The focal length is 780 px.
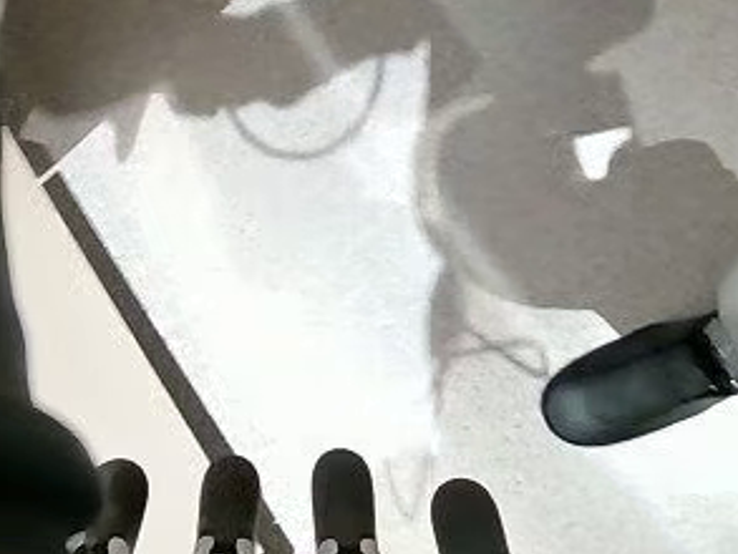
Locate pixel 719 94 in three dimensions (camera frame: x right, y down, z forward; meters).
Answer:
(0.239, -0.125, 0.618)

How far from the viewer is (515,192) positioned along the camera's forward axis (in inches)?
25.02

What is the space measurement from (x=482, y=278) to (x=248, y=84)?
25.7 centimetres

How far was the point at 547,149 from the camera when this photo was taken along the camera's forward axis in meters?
0.636

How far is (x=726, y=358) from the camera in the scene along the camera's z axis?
21.12 inches

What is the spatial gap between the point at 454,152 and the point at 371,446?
0.241m

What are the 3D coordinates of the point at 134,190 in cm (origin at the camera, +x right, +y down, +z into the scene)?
(-20.7, -7.7, 68.3)

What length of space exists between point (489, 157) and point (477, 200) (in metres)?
0.034

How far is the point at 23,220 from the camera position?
55.5cm

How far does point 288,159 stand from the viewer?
667mm

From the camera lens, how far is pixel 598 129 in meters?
0.630

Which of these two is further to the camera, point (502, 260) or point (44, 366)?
point (502, 260)

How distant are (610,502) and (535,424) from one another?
0.238 feet

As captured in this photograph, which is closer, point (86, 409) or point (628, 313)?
point (86, 409)

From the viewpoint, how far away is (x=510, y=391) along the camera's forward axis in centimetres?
61.4

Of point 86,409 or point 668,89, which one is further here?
point 668,89

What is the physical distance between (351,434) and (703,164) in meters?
0.318

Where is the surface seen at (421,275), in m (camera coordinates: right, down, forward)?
(0.040, -0.001, 0.636)

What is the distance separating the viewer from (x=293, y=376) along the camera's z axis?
640 millimetres

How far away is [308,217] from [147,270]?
149mm

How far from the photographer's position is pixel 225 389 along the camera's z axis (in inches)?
25.44
